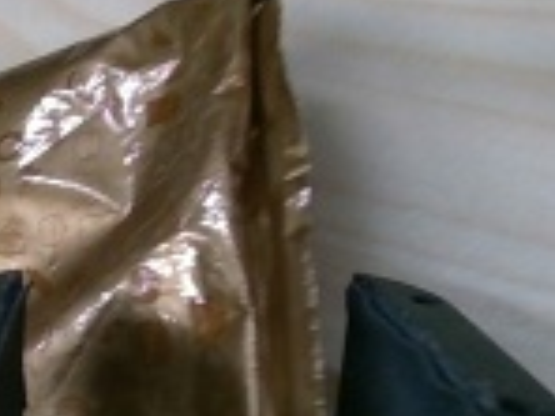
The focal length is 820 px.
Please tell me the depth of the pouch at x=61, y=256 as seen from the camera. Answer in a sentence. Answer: The distance from the camera to the pouch at x=61, y=256 comes out to 0.116 meters.
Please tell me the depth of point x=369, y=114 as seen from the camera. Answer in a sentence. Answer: The distance from the camera to point x=369, y=114 comes out to 0.146 meters.
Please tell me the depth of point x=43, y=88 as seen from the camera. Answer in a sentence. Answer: The distance from the camera to point x=43, y=88 comes out to 0.131 meters.
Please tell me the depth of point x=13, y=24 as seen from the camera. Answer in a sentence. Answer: The distance from the camera to point x=13, y=24 comes out to 0.185 meters.
